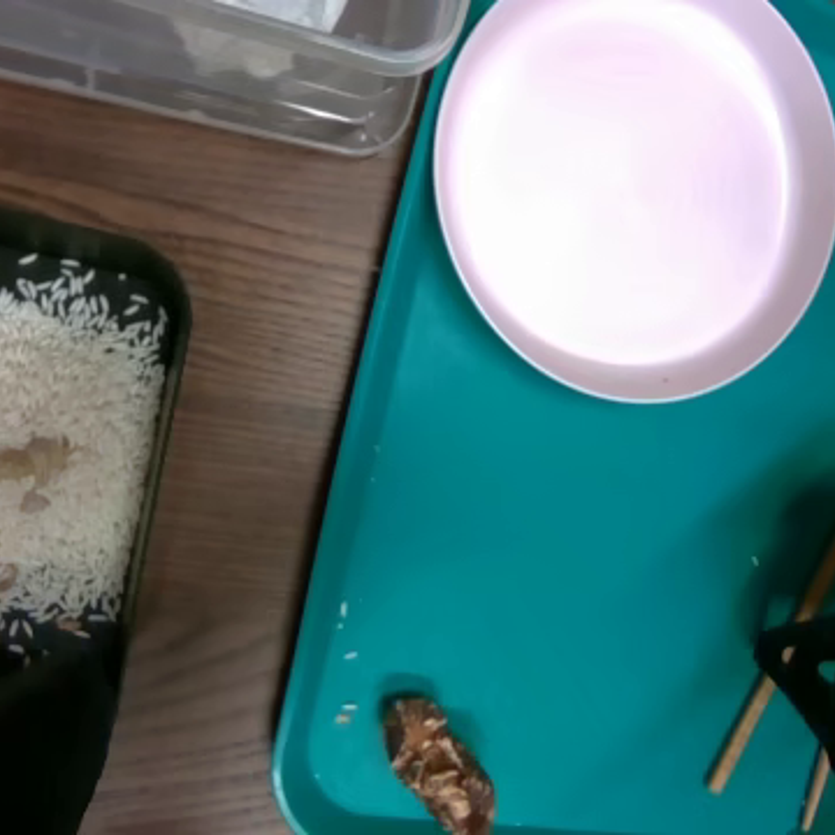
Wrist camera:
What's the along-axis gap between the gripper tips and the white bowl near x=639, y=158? 0.273 metres
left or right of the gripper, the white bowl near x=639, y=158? right
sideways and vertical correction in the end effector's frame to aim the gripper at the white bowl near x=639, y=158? 0.072 metres right, then 0.030 metres up
